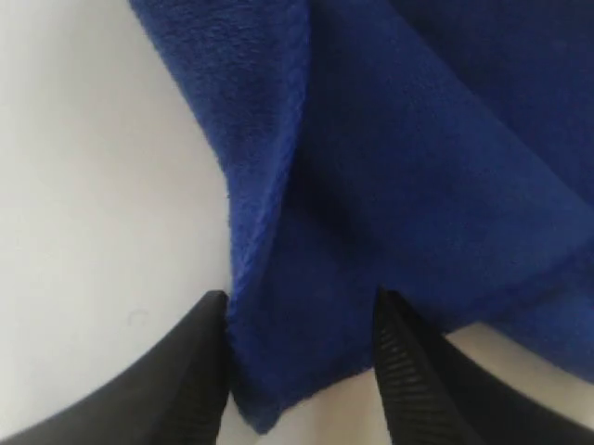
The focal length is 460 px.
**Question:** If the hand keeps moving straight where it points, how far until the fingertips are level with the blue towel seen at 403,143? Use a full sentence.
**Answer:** Along the gripper's pointing direction, the blue towel seen at 403,143 lies ahead of the fingertips by 2.4 centimeters.

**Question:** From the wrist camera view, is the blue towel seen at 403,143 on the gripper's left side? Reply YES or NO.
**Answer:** NO.

